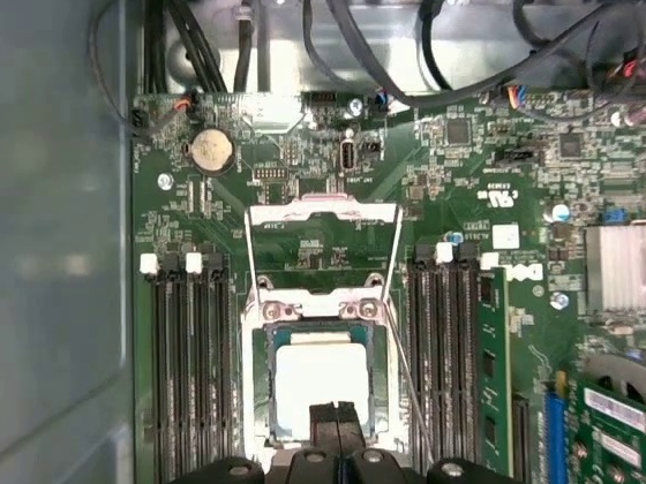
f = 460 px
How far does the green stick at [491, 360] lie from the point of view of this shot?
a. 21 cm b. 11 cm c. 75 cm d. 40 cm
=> a
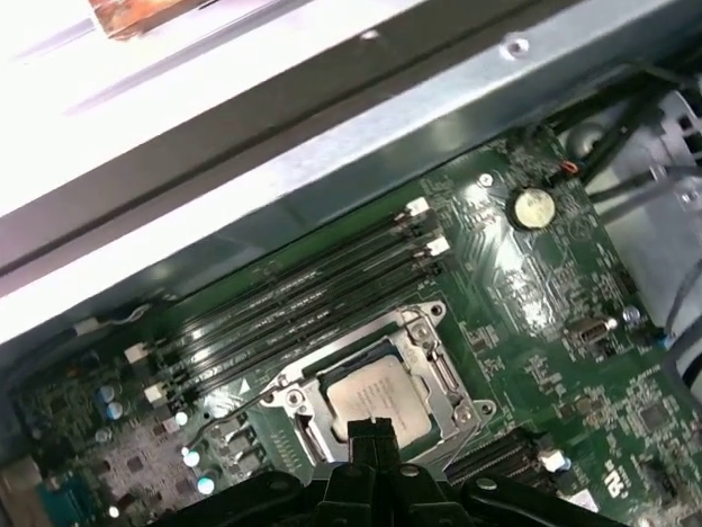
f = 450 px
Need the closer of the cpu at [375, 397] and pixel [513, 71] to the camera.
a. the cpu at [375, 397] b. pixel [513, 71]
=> b
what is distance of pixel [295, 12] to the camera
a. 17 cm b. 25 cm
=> b
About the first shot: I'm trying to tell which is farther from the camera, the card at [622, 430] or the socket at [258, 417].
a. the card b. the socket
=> b
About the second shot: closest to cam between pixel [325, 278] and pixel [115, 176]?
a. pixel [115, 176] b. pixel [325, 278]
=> a
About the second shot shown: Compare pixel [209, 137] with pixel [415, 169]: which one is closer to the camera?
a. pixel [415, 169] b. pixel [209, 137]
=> b
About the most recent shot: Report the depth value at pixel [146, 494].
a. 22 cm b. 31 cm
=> a
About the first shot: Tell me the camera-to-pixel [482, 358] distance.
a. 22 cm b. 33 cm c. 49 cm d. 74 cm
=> a
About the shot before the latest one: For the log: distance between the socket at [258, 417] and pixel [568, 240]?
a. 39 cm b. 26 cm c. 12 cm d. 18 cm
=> d
